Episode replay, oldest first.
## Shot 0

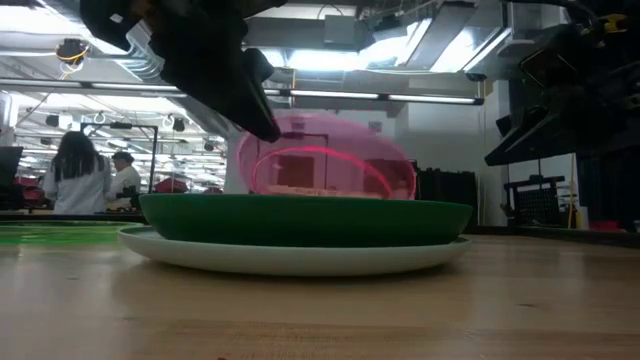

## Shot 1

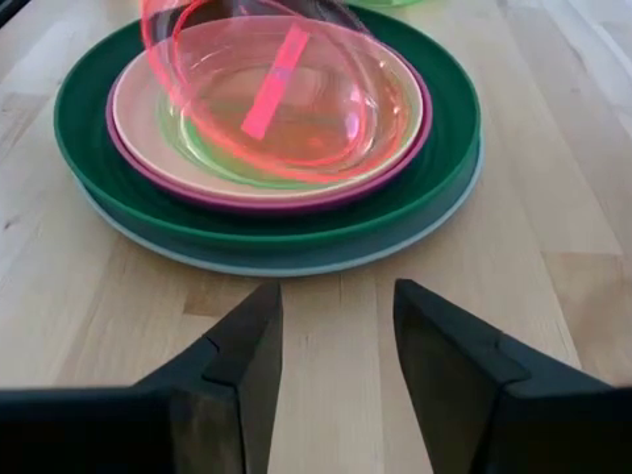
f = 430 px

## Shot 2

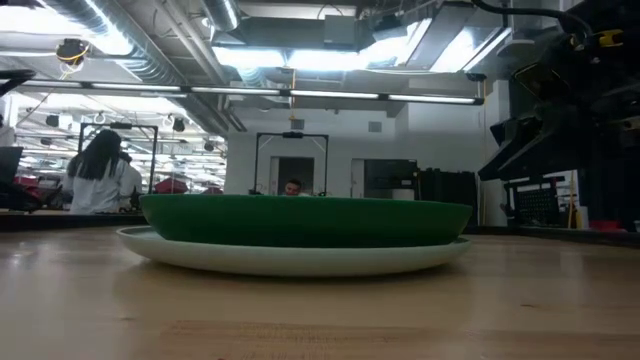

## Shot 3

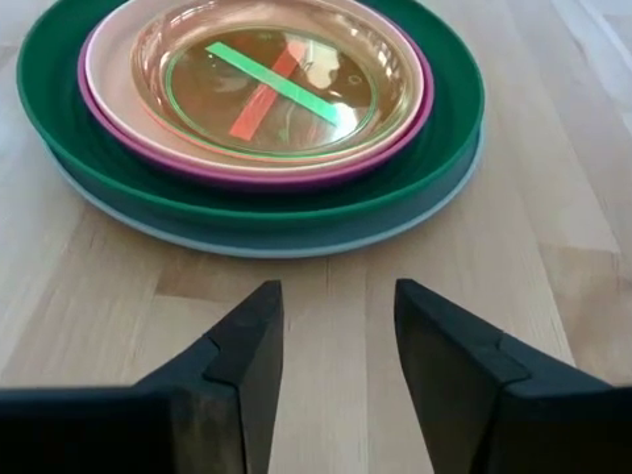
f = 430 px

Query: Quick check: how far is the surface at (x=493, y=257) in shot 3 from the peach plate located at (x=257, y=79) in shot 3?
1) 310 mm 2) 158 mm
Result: 2
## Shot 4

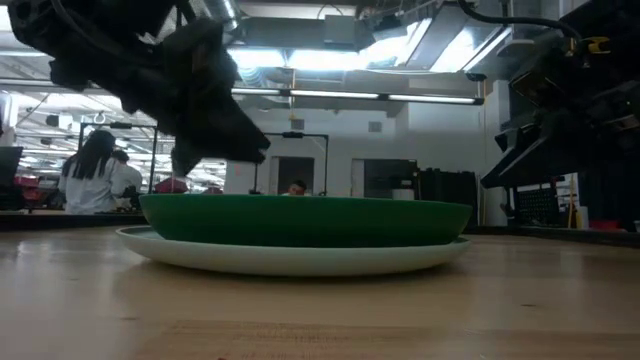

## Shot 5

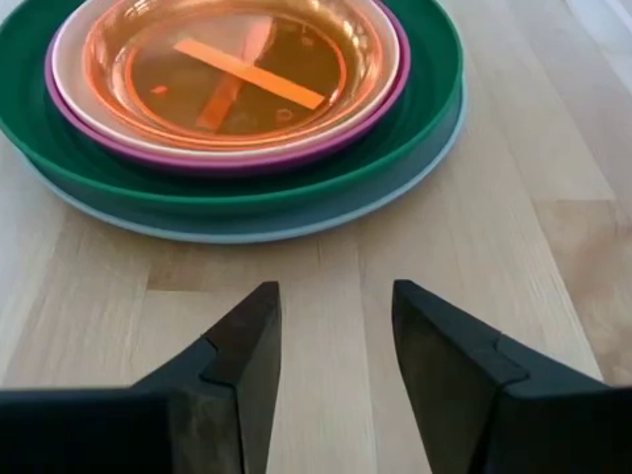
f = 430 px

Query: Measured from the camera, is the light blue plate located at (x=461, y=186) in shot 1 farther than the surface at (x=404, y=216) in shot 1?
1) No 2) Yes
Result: 2
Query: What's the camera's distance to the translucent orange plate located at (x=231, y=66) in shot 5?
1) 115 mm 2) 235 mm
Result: 2
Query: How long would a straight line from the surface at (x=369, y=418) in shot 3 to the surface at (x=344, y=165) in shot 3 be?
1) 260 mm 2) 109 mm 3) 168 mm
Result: 2
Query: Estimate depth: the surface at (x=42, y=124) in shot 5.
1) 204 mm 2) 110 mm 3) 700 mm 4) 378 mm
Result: 1
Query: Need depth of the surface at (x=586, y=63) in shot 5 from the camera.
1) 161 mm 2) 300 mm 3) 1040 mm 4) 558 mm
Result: 2
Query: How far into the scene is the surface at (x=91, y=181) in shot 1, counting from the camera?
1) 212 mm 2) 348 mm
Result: 1
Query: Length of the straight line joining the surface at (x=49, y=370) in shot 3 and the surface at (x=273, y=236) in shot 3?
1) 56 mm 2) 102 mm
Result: 2
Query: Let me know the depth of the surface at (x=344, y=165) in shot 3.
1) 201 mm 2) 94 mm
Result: 1
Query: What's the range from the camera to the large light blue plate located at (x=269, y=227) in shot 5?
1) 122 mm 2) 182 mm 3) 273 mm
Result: 2
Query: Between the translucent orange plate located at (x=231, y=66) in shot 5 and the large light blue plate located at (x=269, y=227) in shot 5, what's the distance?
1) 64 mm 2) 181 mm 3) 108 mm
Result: 3
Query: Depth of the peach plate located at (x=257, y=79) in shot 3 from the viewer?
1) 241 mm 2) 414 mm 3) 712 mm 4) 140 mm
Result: 1
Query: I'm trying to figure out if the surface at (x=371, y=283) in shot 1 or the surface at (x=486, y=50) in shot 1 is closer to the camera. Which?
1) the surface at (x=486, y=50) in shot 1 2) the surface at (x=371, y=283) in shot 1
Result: 2
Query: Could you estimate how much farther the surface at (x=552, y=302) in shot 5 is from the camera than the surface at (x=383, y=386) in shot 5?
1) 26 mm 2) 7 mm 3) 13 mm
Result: 1
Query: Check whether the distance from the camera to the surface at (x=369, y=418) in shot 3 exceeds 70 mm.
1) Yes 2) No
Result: 1
